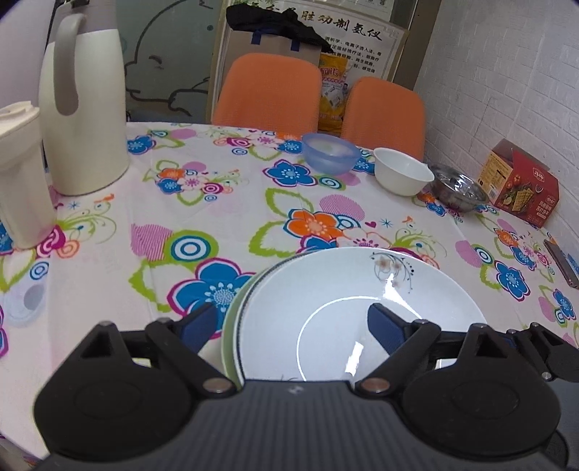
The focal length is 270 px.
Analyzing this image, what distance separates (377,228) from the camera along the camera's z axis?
13.78 inches

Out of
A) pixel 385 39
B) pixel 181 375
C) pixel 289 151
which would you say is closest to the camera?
pixel 181 375

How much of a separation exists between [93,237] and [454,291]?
1.125ft

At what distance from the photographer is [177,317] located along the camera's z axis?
196mm

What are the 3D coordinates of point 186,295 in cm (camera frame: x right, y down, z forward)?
(-9.6, 4.6, 21.4)

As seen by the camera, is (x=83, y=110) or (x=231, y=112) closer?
(x=83, y=110)

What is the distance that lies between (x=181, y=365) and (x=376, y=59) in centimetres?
159.4

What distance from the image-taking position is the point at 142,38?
97.6cm

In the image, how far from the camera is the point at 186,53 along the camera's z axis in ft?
3.629

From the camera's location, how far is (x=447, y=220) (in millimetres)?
417

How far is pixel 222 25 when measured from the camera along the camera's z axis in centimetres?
98.6

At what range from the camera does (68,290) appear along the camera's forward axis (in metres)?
0.177

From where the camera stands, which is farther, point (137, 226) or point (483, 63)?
point (483, 63)

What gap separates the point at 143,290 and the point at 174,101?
148.5cm

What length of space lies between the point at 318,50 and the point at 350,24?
1.007ft

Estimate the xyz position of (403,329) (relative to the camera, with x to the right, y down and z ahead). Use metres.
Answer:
(0.044, 0.037, 0.102)

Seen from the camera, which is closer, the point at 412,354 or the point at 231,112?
the point at 412,354

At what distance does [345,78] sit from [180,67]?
0.911 meters

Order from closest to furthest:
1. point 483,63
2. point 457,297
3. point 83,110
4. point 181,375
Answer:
point 181,375, point 457,297, point 83,110, point 483,63

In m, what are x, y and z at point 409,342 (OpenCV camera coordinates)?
(0.037, 0.033, 0.080)

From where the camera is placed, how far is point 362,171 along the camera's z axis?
48.2cm

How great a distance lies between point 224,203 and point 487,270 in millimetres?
391

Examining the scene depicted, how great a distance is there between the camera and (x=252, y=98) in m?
0.855
